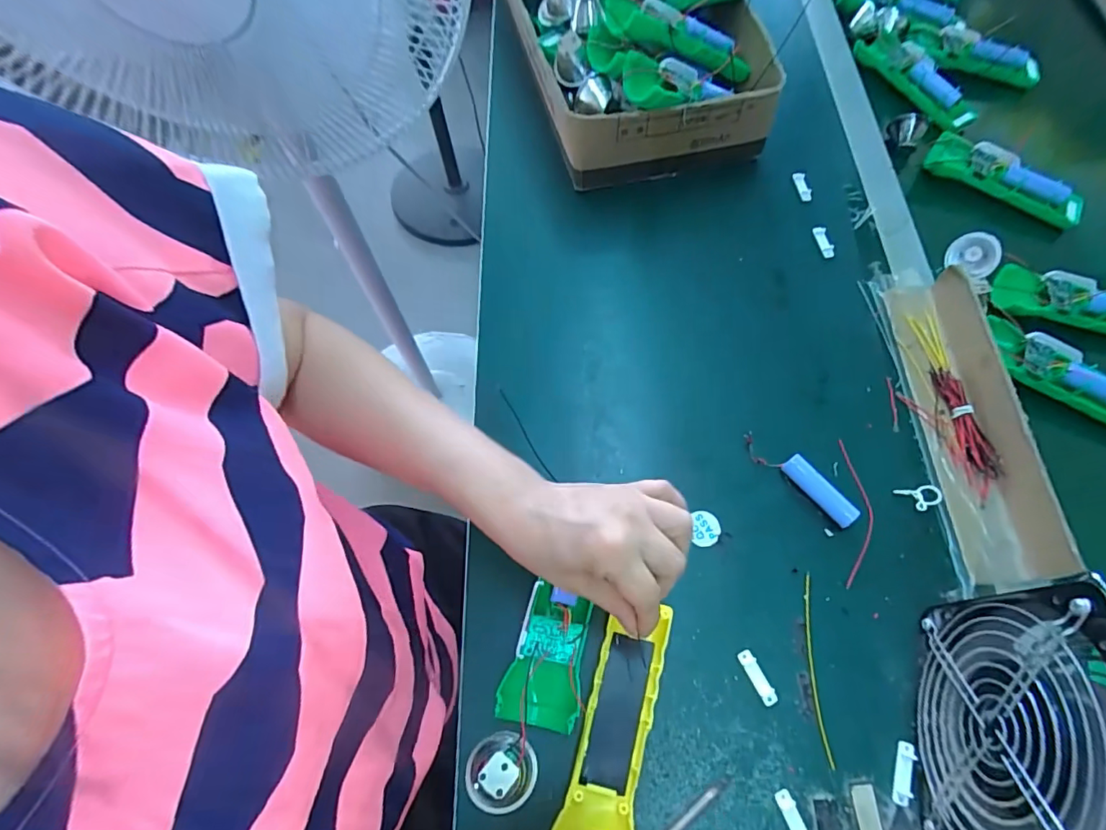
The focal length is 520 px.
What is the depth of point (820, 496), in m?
0.398
